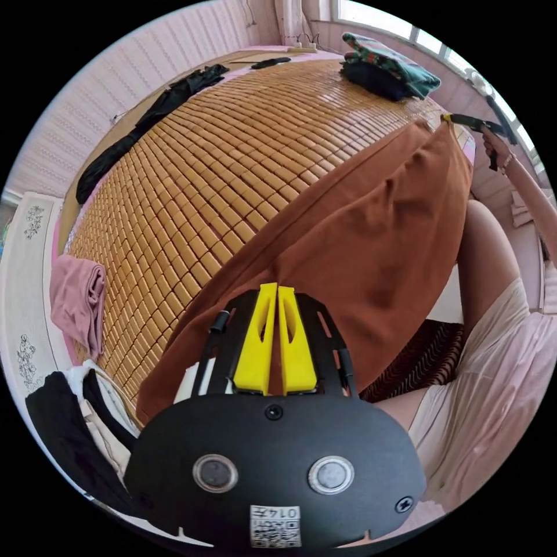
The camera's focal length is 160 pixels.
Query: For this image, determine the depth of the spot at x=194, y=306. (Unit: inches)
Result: Roughly 10.2 in.
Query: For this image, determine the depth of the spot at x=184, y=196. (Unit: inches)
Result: Roughly 12.4 in.
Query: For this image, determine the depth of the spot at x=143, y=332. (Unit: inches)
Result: Roughly 11.6 in.
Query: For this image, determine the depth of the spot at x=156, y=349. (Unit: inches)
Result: Roughly 11.3 in.
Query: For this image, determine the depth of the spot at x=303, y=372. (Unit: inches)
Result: Roughly 2.6 in.
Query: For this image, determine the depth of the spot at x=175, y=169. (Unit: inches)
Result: Roughly 12.8 in.
